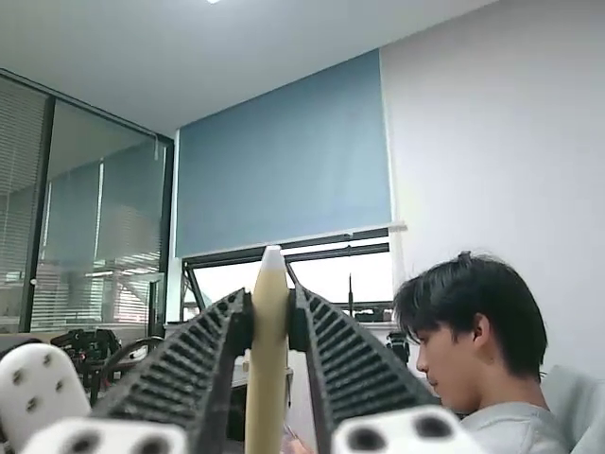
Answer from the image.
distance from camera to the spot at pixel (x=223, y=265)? The spot at pixel (x=223, y=265) sits about 9.8 ft away.
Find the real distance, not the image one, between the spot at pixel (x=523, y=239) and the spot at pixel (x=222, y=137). Estimated: 6.9 ft.
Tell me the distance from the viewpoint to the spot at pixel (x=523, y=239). Looks like 6.1 ft.
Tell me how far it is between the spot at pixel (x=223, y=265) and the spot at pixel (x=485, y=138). They're about 6.1 ft apart.
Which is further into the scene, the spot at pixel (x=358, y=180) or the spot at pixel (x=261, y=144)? the spot at pixel (x=261, y=144)
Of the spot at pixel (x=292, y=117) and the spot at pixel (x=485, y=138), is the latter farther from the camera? No.
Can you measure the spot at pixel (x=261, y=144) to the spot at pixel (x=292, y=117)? About 0.9 ft.
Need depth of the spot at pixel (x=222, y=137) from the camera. About 10.2 ft.
